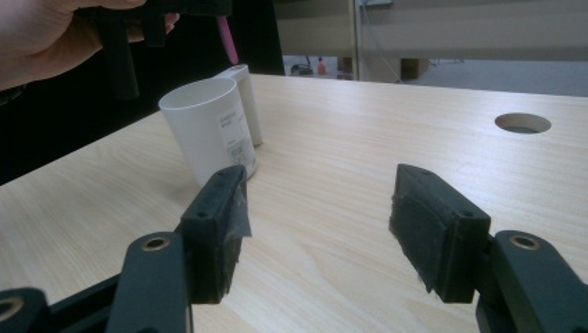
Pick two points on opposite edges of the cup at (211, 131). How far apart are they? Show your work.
Physical span ≈ 6.7 cm
Edges: (178, 141), (246, 122)
Span in the image = √((246 − 178)² + (141 − 122)²) = 71 px
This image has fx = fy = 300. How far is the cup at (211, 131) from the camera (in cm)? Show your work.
Distance from the camera = focal length × physical span / span in the image = 300 × 6.7 / 71 = 28.3 cm
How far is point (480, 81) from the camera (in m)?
2.005
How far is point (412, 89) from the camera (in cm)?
44.5
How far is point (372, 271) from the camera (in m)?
0.207
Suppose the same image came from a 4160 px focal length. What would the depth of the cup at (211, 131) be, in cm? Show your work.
Distance from the camera = focal length × physical span / span in the image = 4160 × 6.7 / 71 = 392.6 cm
